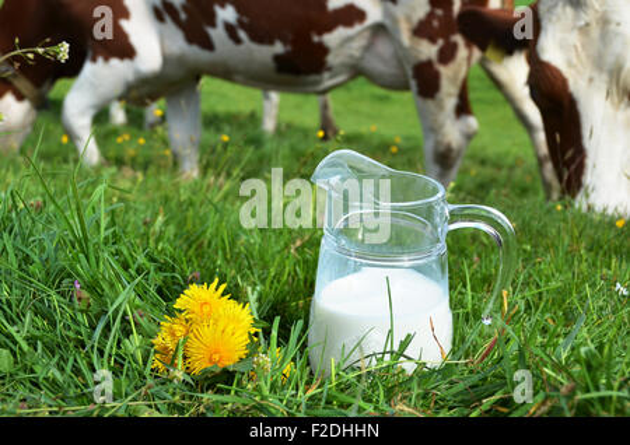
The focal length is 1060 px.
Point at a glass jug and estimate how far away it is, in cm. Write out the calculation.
Location: (389, 265)
Edges: (373, 363), (403, 172)
Apparent size = sqrt((403 - 373)^2 + (363 - 172)^2) = 193 px
Physical size ≈ 14.6 cm
Distance from the camera = focal length * physical size / apparent size = 1060 * 14.6 / 193 = 80.2 cm
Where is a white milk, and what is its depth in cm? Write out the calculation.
Location: (373, 319)
Edges: (311, 326), (450, 309)
Apparent size = sqrt((450 - 311)^2 + (326 - 309)^2) = 140 px
Physical size ≈ 10.4 cm
Distance from the camera = focal length * physical size / apparent size = 1060 * 10.4 / 140 = 78.7 cm
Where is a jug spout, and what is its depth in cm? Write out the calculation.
Location: (346, 170)
Edges: (312, 174), (388, 167)
Apparent size = sqrt((388 - 312)^2 + (174 - 167)^2) = 76 px
Physical size ≈ 6.0 cm
Distance from the camera = focal length * physical size / apparent size = 1060 * 6.0 / 76 = 83.7 cm
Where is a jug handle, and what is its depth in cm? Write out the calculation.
Location: (499, 235)
Edges: (472, 205), (508, 286)
Apparent size = sqrt((508 - 472)^2 + (286 - 205)^2) = 89 px
Physical size ≈ 6.8 cm
Distance from the camera = focal length * physical size / apparent size = 1060 * 6.8 / 89 = 81.0 cm
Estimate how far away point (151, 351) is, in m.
0.788
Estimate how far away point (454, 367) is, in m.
0.780
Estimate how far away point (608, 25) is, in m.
1.213
